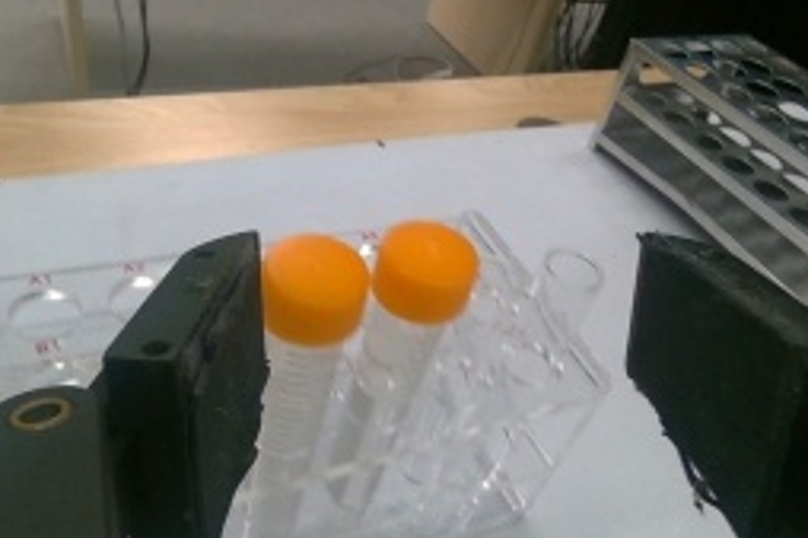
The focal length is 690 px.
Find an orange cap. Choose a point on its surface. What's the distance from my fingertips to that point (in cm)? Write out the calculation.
Where the fingertips would meet: pixel (439, 286), depth ~ 11.2 cm
Orange cap: pixel (316, 275), depth ~ 12.7 cm
Ahead = object depth - fingertip depth = 12.7 - 11.2 = 1.5 cm
Right of the fingertips ~ -2.1 cm
Down from the fingertips ~ -0.2 cm
Distance = sqrt(ahead**2 + right**2 + down**2) = sqrt(1.5**2 + (-2.1)**2 + (-0.2)**2) = 2.6 cm
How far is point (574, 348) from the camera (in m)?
0.197
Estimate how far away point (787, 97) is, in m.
0.367
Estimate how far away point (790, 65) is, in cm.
40.4
